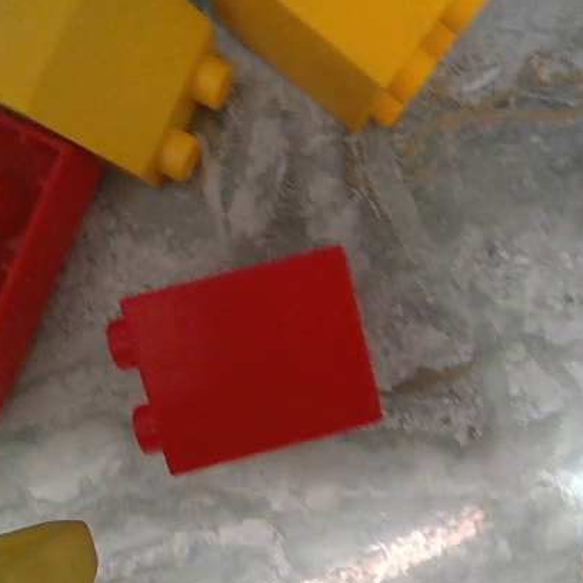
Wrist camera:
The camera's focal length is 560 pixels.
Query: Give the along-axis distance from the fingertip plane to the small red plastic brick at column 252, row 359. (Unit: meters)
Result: 0.015 meters
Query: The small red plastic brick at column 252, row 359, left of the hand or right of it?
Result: left
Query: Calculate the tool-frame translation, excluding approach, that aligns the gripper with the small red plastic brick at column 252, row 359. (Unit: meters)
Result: 0.015 meters left / 0.028 meters up
